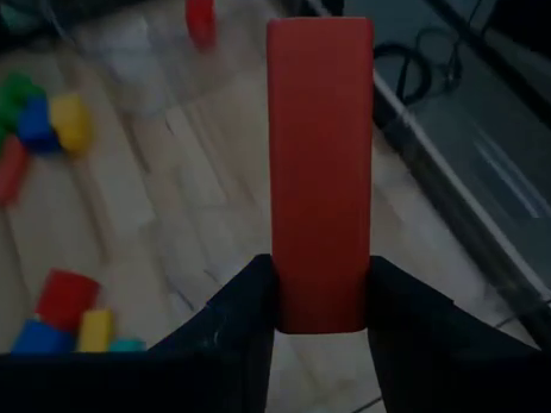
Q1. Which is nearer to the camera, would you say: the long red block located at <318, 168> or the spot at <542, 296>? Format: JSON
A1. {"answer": "long red block located at <318, 168>"}

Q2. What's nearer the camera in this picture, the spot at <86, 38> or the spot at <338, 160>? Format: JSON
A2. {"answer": "spot at <338, 160>"}

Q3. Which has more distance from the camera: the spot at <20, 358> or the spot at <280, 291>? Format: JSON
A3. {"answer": "spot at <280, 291>"}

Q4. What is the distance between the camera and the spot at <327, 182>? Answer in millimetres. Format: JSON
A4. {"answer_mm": 94}

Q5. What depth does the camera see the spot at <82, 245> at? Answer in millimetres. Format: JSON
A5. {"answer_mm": 376}

